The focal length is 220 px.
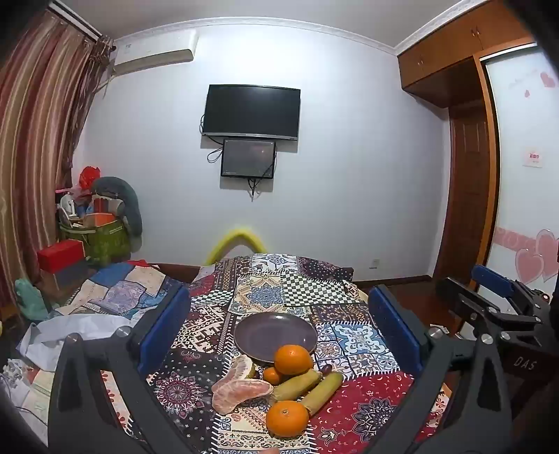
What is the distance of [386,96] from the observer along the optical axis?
157.9cm

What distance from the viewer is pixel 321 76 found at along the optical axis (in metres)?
1.492

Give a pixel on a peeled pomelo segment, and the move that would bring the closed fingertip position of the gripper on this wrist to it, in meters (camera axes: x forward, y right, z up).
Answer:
(241, 389), offset (0.131, -0.061, -0.225)

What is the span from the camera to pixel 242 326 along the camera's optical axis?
18.90 inches

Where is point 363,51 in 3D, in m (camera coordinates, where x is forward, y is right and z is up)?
(1.455, 0.803, 1.683)

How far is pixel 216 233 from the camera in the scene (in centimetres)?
166.4

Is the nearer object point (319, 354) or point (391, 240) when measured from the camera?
point (319, 354)

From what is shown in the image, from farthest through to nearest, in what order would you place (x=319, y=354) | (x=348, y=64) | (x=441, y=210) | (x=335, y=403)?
(x=441, y=210) > (x=348, y=64) > (x=319, y=354) > (x=335, y=403)

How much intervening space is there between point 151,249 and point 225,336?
1.537 metres

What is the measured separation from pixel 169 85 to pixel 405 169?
2.266m

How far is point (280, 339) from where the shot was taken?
45.7 cm

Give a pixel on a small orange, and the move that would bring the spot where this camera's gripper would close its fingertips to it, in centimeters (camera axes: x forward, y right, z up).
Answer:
(271, 375), offset (19.1, -1.5, -24.0)

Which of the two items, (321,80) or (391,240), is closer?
(321,80)

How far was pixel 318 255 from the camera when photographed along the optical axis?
5.949 ft

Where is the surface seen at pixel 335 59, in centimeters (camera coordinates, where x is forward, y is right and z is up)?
(146.3, 50.0, 148.5)

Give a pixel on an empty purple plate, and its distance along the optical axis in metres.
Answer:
(276,323), 0.512 metres

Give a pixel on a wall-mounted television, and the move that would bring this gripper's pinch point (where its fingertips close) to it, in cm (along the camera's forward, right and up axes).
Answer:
(251, 112), offset (130.8, -21.8, 87.7)

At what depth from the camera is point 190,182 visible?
1557mm

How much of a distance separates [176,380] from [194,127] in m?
1.665

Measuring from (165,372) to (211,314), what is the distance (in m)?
0.227

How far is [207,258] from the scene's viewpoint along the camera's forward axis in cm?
169.3
